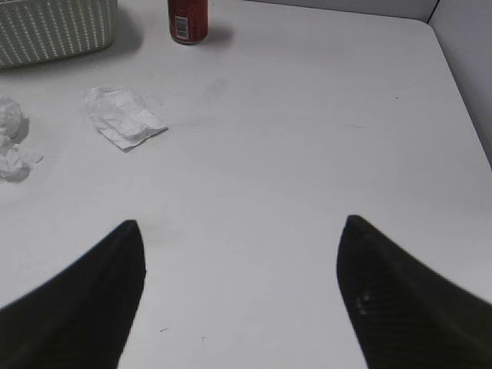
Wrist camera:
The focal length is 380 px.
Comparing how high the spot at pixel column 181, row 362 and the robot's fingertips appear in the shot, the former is lower.
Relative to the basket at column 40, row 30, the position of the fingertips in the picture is lower.
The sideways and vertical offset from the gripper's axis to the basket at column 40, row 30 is 8.8 in to the left and 1.5 in up.
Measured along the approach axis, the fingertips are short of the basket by 14.4 in.
